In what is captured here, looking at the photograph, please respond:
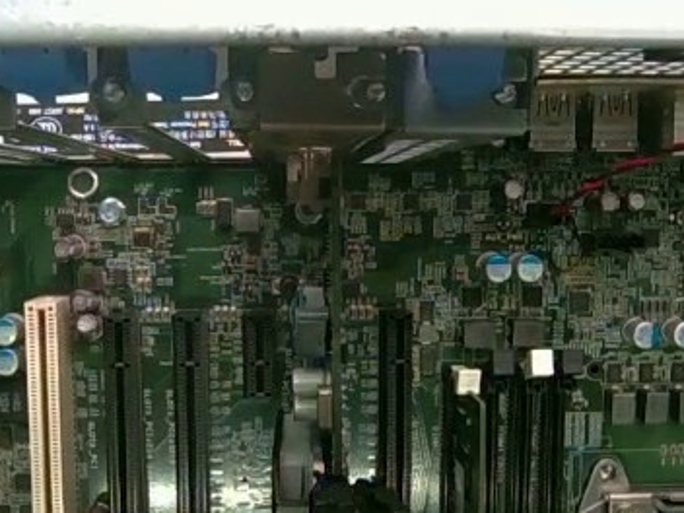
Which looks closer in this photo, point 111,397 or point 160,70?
point 160,70

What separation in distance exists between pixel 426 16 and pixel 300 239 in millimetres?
153

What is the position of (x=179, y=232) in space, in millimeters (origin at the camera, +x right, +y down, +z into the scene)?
(-49, -7, 228)

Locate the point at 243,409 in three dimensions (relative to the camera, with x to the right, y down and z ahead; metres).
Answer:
(-0.030, 0.046, 0.232)

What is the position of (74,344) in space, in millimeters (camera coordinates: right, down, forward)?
(-80, 26, 226)

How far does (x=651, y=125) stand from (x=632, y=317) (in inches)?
2.33

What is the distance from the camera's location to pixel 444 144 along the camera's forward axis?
0.481 feet

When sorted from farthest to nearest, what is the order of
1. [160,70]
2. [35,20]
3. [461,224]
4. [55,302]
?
[461,224] > [55,302] > [160,70] > [35,20]

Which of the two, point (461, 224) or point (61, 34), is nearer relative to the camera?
point (61, 34)

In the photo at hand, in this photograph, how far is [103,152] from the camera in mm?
192

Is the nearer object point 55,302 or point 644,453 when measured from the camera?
point 55,302

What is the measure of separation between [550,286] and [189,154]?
4.59 inches

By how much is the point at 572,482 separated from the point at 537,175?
9.6cm

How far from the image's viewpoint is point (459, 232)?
23.3 cm

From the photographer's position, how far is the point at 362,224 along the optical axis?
0.759 feet

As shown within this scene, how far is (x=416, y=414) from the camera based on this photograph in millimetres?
235

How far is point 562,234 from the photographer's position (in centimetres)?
23.5

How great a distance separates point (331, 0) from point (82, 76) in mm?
49

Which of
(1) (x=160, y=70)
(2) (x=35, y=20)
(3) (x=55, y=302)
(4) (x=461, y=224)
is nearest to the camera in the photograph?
(2) (x=35, y=20)

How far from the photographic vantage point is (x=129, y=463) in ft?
0.75

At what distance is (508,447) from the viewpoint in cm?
23.6

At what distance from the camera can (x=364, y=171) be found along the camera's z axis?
0.754ft

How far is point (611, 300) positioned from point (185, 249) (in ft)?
0.43
